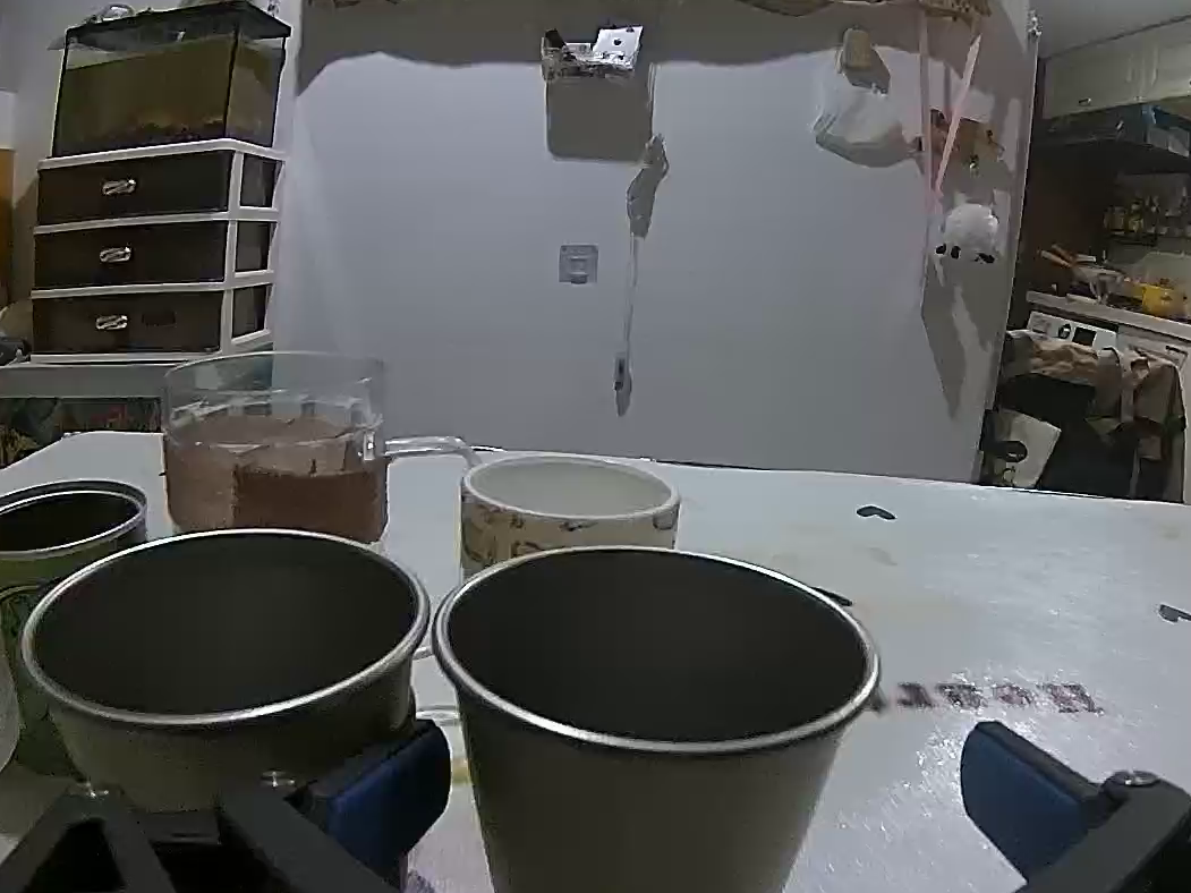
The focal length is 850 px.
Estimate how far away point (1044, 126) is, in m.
3.15
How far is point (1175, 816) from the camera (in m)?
0.08
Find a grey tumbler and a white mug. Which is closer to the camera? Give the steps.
Grey tumbler: pixel (653, 706), depth ≈ 18.4 cm
White mug: pixel (527, 501), depth ≈ 23.5 cm
Comparison: 18.4 < 23.5
Answer: grey tumbler
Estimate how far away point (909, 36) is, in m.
1.10
